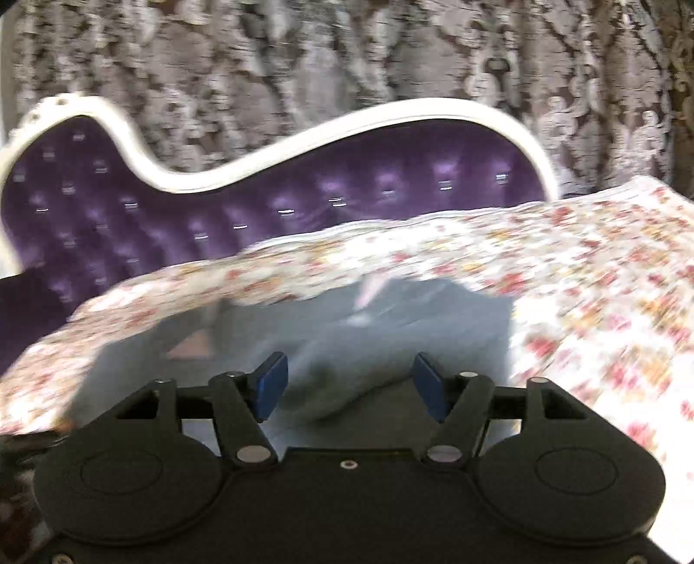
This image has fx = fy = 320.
Input: Find the depth of the sweater at pixel <390, 321>.
1. 5.1 inches
2. 10.5 inches
Output: 2. 10.5 inches
Input: Would the surface at <183, 347> be farther from the viewpoint than the surface at <391, 251>?
1. No
2. Yes
Output: 1. No
Input: Give me the depth of the surface at <220, 203>.
1. 21.7 inches
2. 9.3 inches
3. 6.1 inches
4. 14.2 inches
Output: 1. 21.7 inches
Input: Which one's nearer, the surface at <86, 234> or the surface at <136, 490>?
1. the surface at <86, 234>
2. the surface at <136, 490>
Output: 2. the surface at <136, 490>
Input: What distance separates the surface at <271, 126> from the camera?
1. 2.2 inches
2. 20.3 inches
3. 4.6 inches
4. 9.6 inches
Output: 2. 20.3 inches
Input: Please report the distance between the lens and the surface at <271, 201>.
1. 34.7 inches
2. 20.8 inches
Output: 2. 20.8 inches
Input: Say how far the sweater at pixel <390, 321> is from the surface at <271, 126>.
1. 7.1 inches
2. 11.0 inches
3. 17.1 inches
Output: 3. 17.1 inches
